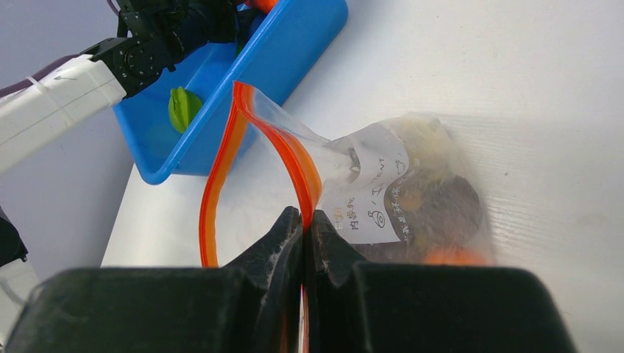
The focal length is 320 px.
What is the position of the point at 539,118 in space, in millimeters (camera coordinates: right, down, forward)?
(225, -56, 307)

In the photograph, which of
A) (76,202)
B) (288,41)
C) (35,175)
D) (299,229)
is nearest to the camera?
(299,229)

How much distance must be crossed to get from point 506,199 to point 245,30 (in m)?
0.462

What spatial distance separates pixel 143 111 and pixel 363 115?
1.305 feet

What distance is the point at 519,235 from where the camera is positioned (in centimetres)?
29.4

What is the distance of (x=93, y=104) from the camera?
36.6 cm

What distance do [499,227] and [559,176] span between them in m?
0.069

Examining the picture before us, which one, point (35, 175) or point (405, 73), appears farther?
point (35, 175)

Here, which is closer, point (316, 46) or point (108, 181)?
point (316, 46)

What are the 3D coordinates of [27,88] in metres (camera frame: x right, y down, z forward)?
(-0.297, -0.091, 0.331)

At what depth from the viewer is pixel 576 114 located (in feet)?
0.957

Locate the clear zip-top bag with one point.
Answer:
[368,158]

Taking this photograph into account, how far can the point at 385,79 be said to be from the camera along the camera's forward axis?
40.8 centimetres

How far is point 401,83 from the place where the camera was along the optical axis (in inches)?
15.56

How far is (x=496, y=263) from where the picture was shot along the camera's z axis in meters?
0.299

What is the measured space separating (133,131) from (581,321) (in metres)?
0.580

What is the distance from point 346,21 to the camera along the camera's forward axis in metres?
0.460

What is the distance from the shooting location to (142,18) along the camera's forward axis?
384 millimetres
